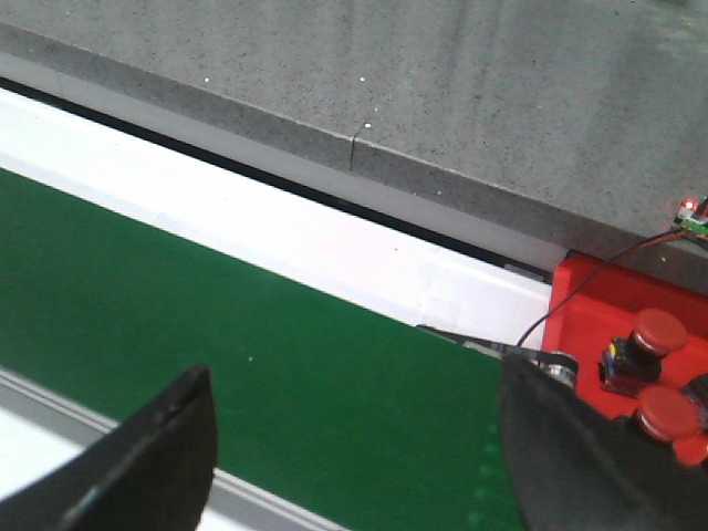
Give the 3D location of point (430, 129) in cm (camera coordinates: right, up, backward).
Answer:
(7.7, 11.8, -52.4)

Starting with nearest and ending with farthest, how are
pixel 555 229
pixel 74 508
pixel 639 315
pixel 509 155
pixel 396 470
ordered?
pixel 74 508 → pixel 396 470 → pixel 639 315 → pixel 555 229 → pixel 509 155

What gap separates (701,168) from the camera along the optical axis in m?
0.532

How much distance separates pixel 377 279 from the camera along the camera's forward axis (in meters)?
0.510

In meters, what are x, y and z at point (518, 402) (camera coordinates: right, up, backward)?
(0.032, -0.028, -0.103)

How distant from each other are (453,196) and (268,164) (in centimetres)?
19.4

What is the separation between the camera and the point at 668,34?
0.773 m

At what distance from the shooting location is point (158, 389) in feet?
1.094

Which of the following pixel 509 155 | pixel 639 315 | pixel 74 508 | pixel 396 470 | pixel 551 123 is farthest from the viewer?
pixel 551 123

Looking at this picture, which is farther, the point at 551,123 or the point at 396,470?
the point at 551,123

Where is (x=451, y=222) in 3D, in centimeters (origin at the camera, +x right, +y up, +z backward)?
(9.9, 3.0, -53.5)

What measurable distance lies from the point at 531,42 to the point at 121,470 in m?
0.735

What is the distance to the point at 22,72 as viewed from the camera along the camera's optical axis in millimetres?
620

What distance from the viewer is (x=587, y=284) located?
0.510 metres

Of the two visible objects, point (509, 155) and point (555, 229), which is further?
point (509, 155)

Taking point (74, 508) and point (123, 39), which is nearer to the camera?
point (74, 508)

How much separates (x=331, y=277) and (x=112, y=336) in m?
0.205

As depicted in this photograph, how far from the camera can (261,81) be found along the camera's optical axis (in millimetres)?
550

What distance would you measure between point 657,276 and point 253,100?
1.297 ft

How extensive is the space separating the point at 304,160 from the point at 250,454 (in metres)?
0.312

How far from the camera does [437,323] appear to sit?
18.94 inches

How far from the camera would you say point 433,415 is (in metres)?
0.341

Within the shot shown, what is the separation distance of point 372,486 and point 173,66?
44.1 cm
